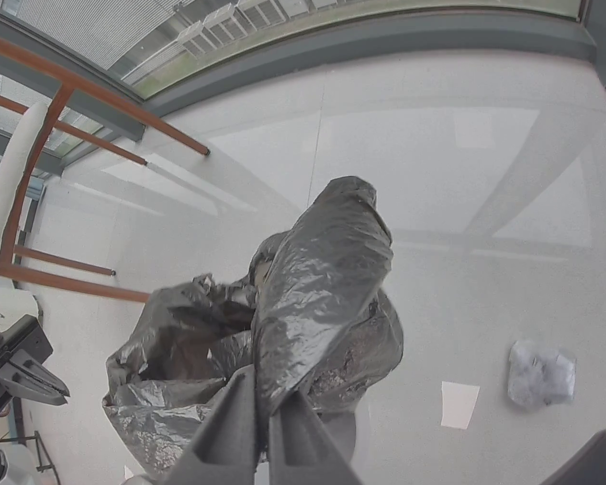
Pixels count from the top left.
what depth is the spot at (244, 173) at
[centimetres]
54.2 centimeters.
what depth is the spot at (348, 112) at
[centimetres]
46.4 centimeters.
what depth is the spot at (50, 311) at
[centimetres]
100.0 centimeters.
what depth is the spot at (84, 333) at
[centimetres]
75.3 centimeters.
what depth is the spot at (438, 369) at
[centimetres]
32.9 centimeters.
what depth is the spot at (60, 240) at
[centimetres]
107.4 centimeters.
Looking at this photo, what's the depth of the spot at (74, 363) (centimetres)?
75.9 centimeters.
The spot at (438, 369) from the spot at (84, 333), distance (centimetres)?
122.3 centimeters.
